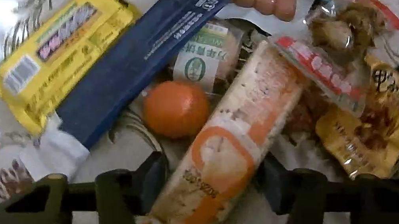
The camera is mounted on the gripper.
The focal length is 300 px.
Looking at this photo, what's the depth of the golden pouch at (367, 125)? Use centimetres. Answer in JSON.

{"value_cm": 17}

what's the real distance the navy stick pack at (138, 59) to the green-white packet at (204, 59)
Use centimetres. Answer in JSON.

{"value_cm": 4}

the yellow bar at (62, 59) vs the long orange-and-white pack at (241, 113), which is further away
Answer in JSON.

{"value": "yellow bar"}

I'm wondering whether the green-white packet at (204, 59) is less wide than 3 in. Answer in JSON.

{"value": true}

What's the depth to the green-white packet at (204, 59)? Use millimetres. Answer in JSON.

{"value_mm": 179}

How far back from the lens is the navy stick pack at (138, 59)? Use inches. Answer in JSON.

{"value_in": 7}

